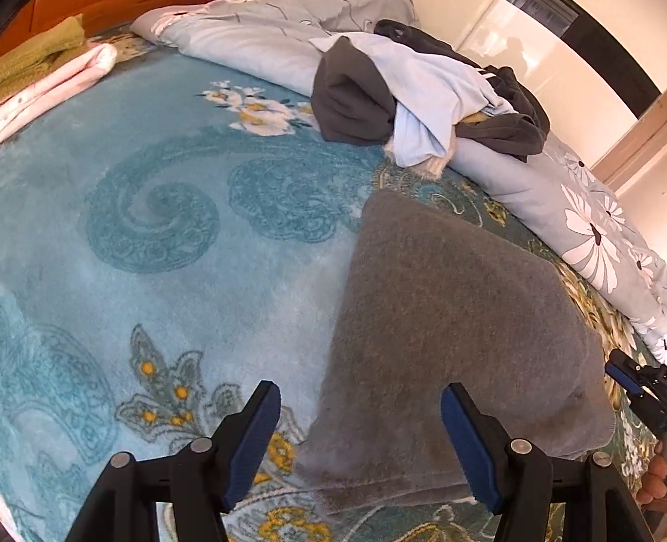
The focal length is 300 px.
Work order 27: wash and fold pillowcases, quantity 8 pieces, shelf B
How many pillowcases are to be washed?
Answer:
8 pieces
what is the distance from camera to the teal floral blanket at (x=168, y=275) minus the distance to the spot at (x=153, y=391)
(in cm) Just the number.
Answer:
4.3
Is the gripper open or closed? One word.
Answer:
Open
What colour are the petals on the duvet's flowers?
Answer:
The petals on the duvet's flowers are white.
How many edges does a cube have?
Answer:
A cube has twelve edges.
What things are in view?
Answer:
Blanket, duvet, clothes, folded fabrics, grippers, part of a hand
